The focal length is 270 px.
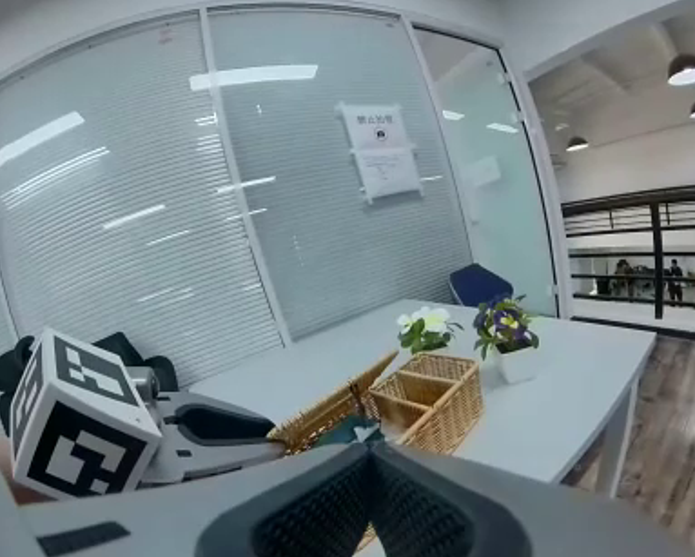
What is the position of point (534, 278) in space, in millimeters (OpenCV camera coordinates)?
(1388, -29, 1794)

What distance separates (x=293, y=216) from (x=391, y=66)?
1.03 metres

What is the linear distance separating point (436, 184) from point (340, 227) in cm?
60.7

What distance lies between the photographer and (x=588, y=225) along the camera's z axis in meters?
2.13

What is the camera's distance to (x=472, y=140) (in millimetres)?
1576

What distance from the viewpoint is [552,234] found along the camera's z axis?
1827 millimetres

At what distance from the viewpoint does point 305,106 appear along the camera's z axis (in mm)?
1164

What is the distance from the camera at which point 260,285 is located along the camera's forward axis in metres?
1.08

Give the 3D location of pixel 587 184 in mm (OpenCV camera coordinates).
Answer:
(4351, -1886, 3963)

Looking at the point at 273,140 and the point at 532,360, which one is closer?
the point at 532,360

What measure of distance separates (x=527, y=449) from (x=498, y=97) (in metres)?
2.33

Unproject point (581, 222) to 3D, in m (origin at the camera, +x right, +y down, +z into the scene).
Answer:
(2.231, -0.608, 2.130)

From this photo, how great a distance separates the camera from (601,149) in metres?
3.52

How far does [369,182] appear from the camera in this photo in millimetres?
1252

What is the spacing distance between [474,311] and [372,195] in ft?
2.32

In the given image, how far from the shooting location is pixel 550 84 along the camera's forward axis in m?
3.49

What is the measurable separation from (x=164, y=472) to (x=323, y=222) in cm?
112.1

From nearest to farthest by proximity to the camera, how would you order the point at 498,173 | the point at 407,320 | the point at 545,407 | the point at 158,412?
the point at 158,412 < the point at 545,407 < the point at 407,320 < the point at 498,173

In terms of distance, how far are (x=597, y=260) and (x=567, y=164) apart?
3.12m

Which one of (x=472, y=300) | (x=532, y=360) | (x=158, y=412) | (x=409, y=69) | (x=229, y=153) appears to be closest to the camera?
(x=158, y=412)

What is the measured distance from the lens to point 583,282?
232.9cm

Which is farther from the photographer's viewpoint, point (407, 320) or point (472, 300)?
point (472, 300)

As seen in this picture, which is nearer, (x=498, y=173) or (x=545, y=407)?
(x=545, y=407)
